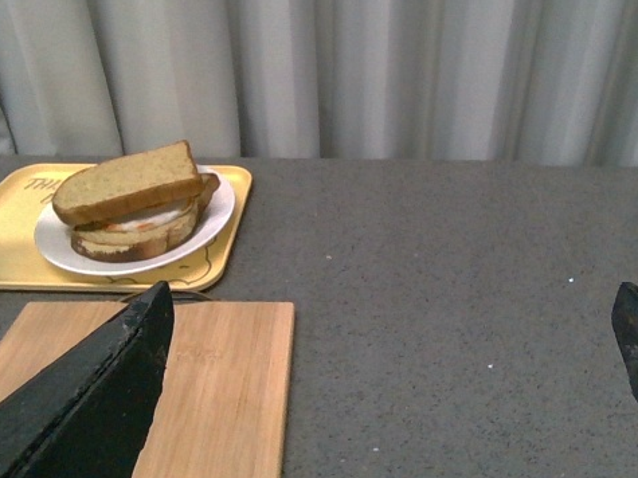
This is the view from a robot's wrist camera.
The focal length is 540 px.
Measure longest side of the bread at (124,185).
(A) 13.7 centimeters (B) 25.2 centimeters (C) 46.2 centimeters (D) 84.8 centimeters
(A)
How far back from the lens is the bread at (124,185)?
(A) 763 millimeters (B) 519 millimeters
(B)
